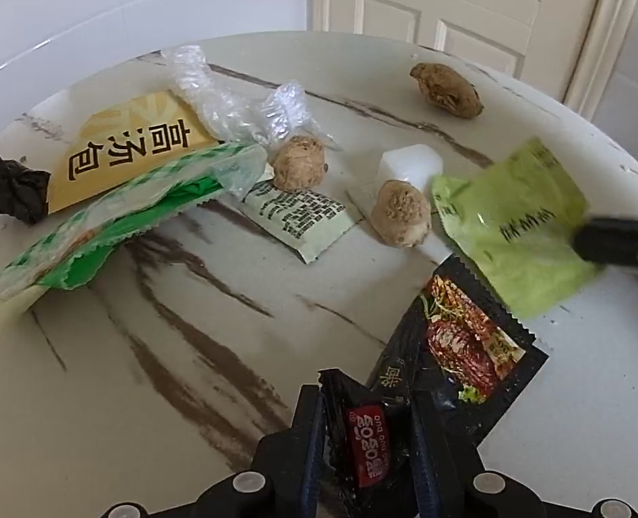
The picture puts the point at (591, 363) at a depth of 0.148 m.
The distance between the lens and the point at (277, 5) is 1.244 m.
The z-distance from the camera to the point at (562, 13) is 0.664 m.
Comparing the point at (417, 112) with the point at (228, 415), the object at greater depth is the point at (417, 112).
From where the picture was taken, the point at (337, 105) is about 0.274 m away.
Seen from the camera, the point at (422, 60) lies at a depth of 0.313 m.
